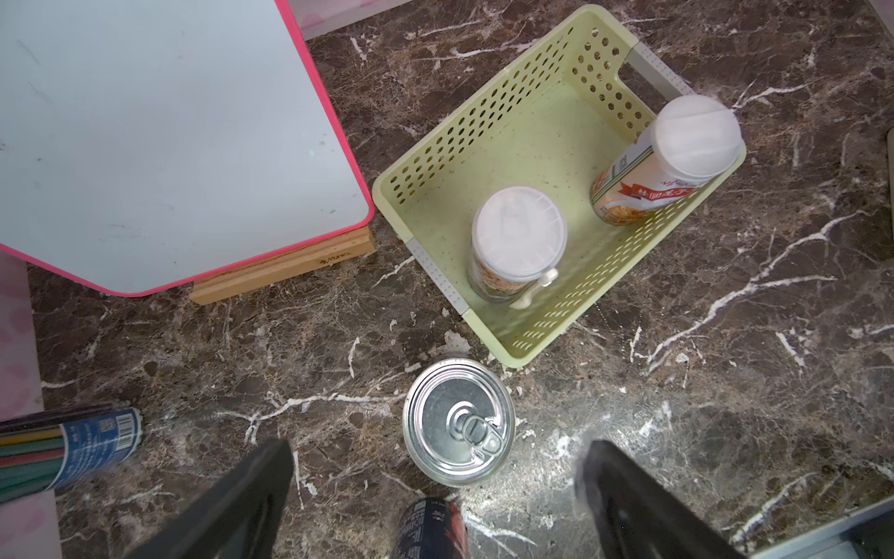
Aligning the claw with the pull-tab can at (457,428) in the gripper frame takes 0.016 meters right and 0.115 meters down.
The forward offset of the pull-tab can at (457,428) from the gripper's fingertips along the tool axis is 0.102 meters.
